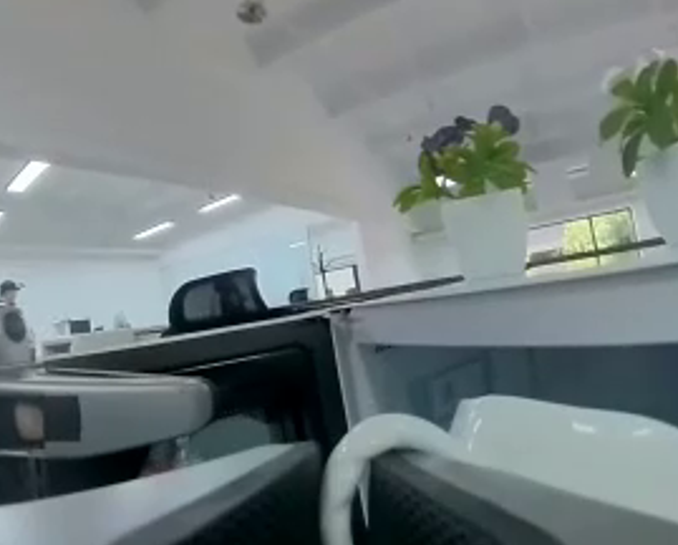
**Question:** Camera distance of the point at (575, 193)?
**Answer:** 5.28 meters

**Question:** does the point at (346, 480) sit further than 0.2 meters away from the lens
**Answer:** nope

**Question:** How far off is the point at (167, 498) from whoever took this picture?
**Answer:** 0.07 meters

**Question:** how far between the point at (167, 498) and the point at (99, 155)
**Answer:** 3.18 meters

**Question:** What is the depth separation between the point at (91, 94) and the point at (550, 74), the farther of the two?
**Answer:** 1.52 meters

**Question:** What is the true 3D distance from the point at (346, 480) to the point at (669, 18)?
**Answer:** 5.33 meters

